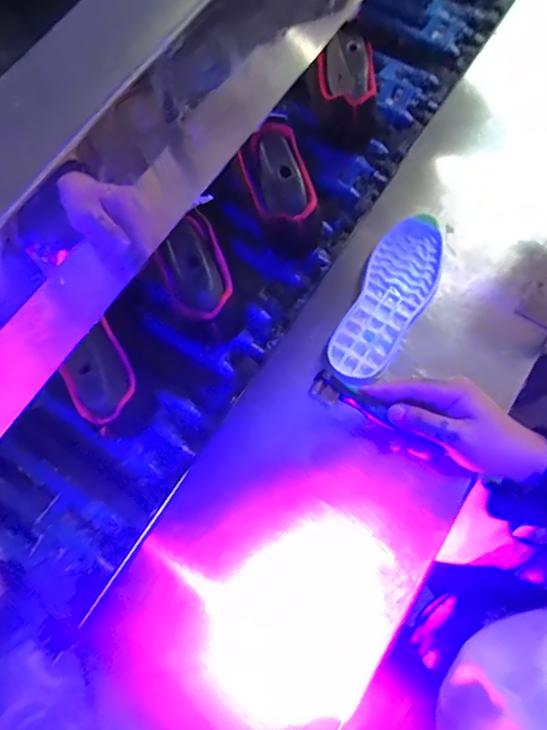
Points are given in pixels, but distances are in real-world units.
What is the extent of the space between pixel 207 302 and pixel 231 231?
5.99 inches

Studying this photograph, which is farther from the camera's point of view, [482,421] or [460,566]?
[460,566]

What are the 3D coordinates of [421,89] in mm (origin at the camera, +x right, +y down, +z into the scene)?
(207, -384, 644)

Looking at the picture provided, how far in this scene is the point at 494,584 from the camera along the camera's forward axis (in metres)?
0.507

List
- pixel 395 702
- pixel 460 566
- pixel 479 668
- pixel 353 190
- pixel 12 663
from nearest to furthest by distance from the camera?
pixel 12 663 → pixel 479 668 → pixel 395 702 → pixel 460 566 → pixel 353 190

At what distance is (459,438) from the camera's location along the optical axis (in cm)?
39.8

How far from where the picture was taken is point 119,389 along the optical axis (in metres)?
0.444

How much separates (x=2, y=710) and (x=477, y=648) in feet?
1.224

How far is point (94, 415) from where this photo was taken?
0.437 meters

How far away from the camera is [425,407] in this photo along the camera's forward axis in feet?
1.370

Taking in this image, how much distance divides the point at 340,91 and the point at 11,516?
0.604 m

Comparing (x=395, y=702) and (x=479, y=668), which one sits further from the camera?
(x=395, y=702)

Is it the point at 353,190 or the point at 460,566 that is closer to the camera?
the point at 460,566

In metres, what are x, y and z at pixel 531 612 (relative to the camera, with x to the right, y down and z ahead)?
(0.253, 0.243, 0.453)

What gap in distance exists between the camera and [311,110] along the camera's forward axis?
2.087ft

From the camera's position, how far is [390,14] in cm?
69.4

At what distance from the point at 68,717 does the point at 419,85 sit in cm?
78.8

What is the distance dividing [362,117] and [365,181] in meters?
0.078

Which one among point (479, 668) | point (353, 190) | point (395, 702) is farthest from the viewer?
point (353, 190)

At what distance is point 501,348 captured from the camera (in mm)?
619

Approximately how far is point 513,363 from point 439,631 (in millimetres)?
355

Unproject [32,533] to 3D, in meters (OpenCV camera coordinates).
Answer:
(-0.253, 0.177, 0.485)

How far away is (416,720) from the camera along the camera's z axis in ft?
1.564
